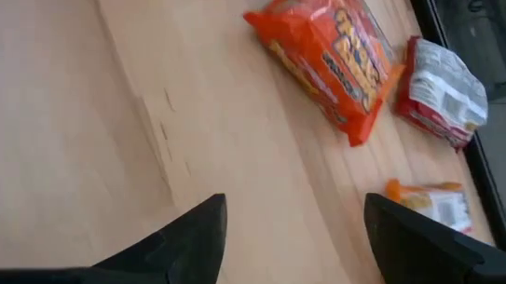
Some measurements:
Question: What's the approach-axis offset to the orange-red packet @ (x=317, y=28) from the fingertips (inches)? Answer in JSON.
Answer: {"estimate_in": 6.1}

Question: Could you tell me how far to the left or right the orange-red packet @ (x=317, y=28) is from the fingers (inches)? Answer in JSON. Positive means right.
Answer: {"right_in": 1.0}

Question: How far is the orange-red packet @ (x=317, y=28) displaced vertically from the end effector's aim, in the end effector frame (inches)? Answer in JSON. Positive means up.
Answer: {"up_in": 2.5}

